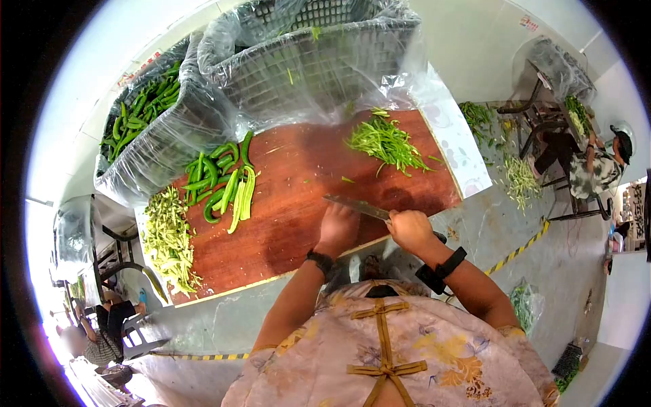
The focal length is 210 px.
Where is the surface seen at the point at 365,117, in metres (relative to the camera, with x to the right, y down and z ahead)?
(0.058, -0.268, 0.527)

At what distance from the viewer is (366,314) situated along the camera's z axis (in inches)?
10.71

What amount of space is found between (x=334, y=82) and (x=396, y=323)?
1.679ft

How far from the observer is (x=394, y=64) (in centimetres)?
42.2

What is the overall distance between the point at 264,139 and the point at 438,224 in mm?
1135

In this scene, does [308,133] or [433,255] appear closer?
[433,255]

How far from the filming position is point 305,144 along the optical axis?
532 millimetres

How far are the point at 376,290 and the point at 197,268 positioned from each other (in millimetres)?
505

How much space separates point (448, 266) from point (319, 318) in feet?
0.80

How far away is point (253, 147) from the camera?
533 millimetres

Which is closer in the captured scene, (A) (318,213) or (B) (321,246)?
(B) (321,246)

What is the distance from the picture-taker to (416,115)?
53.7cm

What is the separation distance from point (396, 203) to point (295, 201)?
0.26 meters

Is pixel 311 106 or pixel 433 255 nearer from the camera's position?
pixel 433 255

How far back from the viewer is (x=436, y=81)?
56.6 cm

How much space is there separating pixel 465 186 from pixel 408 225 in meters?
0.31

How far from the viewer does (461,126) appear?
0.56m

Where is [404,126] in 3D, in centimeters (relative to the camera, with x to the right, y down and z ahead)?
(16.9, -25.1, 53.2)

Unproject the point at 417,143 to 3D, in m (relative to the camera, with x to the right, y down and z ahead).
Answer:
(0.203, -0.201, 0.531)

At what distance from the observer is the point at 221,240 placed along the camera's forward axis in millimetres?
506

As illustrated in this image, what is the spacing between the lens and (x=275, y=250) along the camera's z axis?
50.5 cm
